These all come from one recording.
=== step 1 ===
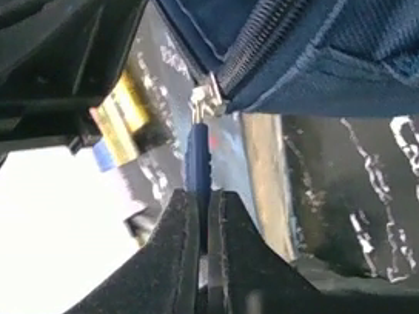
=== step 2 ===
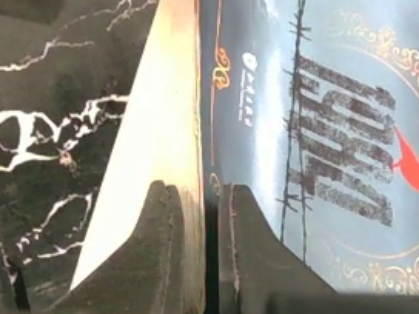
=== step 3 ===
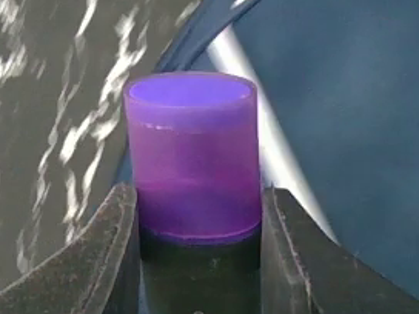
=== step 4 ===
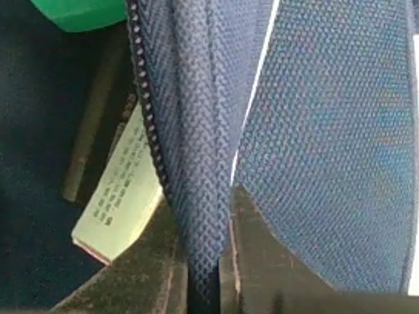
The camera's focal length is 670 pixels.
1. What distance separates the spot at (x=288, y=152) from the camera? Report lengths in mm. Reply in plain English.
The spot at (x=288, y=152) has a depth from the camera of 192 millimeters.
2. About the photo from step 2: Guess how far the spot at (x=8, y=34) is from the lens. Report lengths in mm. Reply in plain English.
From the lens, the spot at (x=8, y=34) is about 299 millimeters away.
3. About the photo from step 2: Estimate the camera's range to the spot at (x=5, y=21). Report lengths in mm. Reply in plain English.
The camera is separated from the spot at (x=5, y=21) by 301 millimeters.
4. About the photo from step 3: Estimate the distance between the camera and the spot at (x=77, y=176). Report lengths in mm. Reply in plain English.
The estimated depth of the spot at (x=77, y=176) from the camera is 475 millimeters.
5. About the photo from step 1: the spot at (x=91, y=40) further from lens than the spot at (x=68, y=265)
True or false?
False
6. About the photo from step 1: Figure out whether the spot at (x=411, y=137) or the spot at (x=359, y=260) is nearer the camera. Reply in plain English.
Looking at the spot at (x=359, y=260) and the spot at (x=411, y=137), what sits nearer the lens is the spot at (x=411, y=137).
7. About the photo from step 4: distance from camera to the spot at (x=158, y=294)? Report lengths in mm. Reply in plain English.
The camera sees the spot at (x=158, y=294) at a depth of 86 millimeters.
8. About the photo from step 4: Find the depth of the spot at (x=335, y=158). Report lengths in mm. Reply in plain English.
The distance between the lens and the spot at (x=335, y=158) is 196 millimeters.
